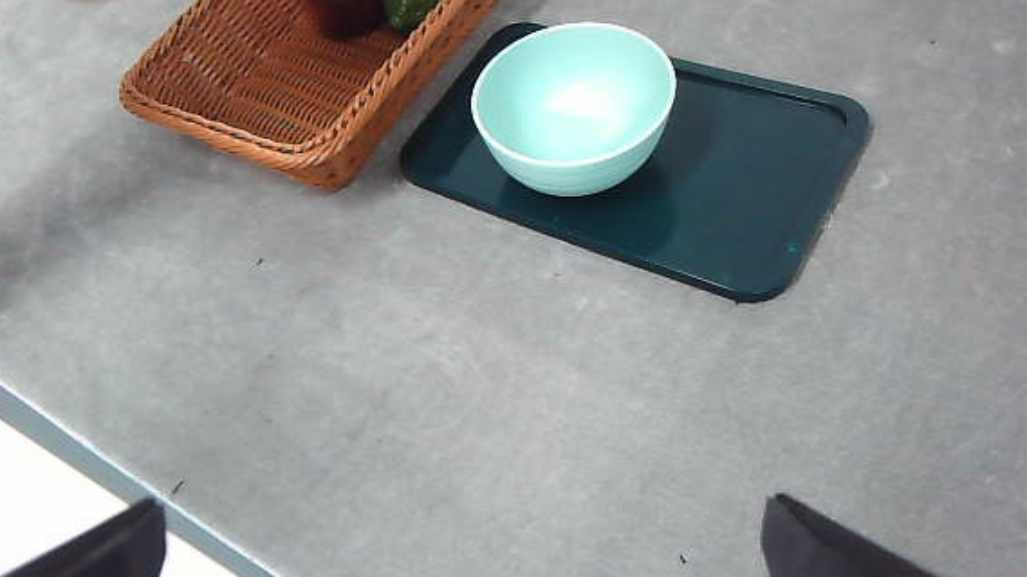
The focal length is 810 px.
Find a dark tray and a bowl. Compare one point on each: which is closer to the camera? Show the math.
Dark tray: at (724, 211), depth ≈ 48.6 cm
Bowl: at (571, 105), depth ≈ 53.5 cm
Compare the depths: 48.6 < 53.5
Closer: dark tray
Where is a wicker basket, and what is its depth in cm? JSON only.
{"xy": [242, 76], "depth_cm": 62.4}
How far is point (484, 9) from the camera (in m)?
0.620
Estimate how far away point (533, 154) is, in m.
0.526
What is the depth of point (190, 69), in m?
0.596
